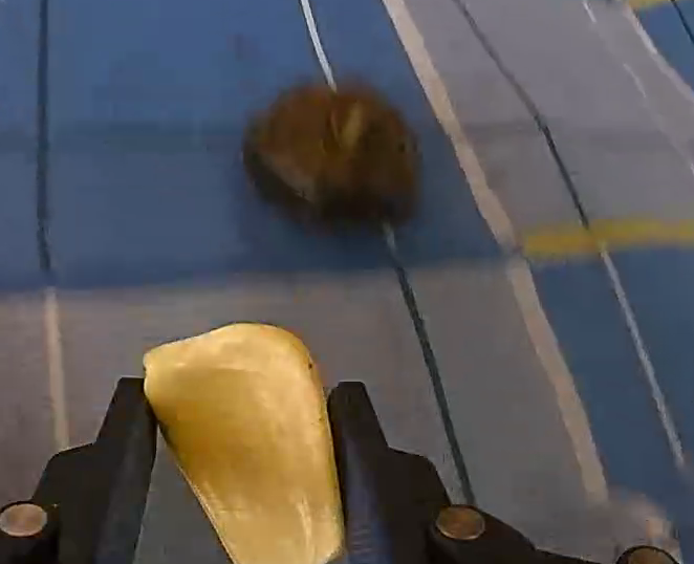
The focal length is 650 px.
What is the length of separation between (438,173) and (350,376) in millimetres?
79

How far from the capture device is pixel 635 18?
32.2cm

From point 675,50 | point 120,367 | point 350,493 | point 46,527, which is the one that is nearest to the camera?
point 46,527

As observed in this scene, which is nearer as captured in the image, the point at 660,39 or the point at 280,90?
the point at 280,90

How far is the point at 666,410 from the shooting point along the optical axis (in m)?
0.187

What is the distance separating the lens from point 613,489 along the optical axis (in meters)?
0.166

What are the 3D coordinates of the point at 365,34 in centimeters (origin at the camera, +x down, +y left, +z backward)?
(-9.2, -0.9, -22.8)

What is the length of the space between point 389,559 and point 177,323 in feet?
0.300

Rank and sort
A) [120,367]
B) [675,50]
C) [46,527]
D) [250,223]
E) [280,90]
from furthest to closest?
[675,50], [280,90], [250,223], [120,367], [46,527]

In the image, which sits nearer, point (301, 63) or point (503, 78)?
point (301, 63)

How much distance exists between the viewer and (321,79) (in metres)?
0.209

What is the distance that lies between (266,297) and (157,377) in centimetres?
5.7

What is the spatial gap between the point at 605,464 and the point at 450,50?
0.161 m

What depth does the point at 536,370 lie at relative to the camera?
0.179 meters

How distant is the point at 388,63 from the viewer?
22.4 cm

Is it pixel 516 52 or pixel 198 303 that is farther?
pixel 516 52

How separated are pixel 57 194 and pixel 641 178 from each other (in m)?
0.217

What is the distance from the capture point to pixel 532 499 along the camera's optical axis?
0.158 metres

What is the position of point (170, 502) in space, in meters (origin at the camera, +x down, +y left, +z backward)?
(0.047, 0.036, -0.127)

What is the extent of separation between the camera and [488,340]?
17.8cm

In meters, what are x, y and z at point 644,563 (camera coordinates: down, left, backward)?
(0.037, -0.040, -0.072)

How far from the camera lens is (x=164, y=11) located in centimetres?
20.0
